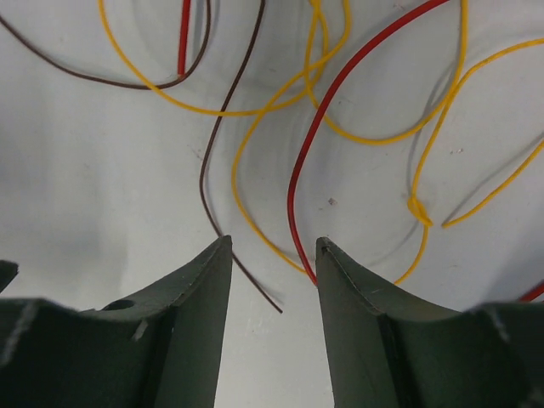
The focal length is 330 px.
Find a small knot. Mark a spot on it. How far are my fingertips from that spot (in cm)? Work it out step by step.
Where the fingertips would meet: at (273, 243), depth ≈ 14.9 cm
Small knot: at (416, 207), depth ≈ 16.0 cm
Forward = object depth - fingertip depth = 16.0 - 14.9 = 1.1 cm
Right of the fingertips ≈ 6.9 cm
Down from the fingertips ≈ -1.6 cm
Straight-line distance = sqrt(forward^2 + right^2 + down^2) = sqrt(1.1^2 + 6.9^2 + (-1.6)^2) = 7.2 cm
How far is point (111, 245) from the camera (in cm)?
19.6
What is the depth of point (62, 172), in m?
0.180
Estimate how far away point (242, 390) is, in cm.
23.5
